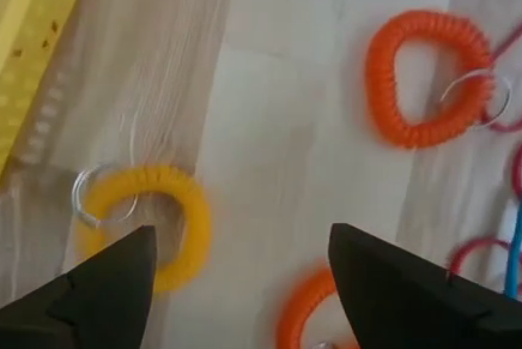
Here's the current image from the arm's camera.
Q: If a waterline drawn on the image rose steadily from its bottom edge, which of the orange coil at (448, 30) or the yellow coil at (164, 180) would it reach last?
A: the orange coil
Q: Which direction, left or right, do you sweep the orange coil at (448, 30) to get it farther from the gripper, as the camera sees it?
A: right
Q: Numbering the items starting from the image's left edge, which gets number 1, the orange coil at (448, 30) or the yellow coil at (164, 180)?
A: the yellow coil
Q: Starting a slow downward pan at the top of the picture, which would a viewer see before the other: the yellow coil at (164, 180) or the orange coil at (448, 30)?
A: the orange coil
